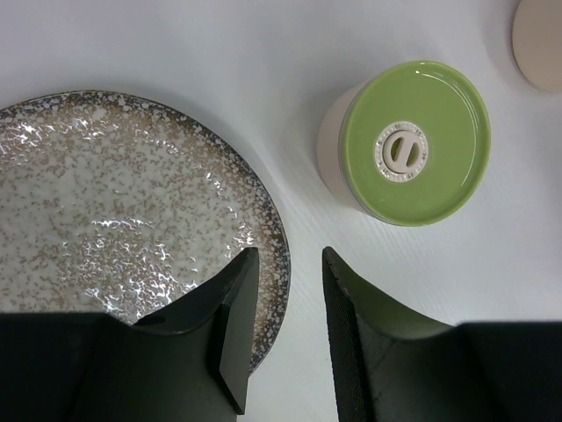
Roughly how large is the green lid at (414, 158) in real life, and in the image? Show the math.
Physical span ≈ 11.3 cm
Edges: (414, 61), (414, 225)
Span in the image = 225 − 61 = 164 px
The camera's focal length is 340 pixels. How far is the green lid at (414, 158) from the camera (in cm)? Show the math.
Distance from the camera = focal length × physical span ÷ span in the image = 340 × 11.3 ÷ 164 = 23.4 cm
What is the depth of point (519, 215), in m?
0.355
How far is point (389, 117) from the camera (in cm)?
23.5
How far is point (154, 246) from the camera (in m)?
0.273
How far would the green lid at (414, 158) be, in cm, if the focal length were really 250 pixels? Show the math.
Distance from the camera = focal length × physical span ÷ span in the image = 250 × 11.3 ÷ 164 = 17.2 cm
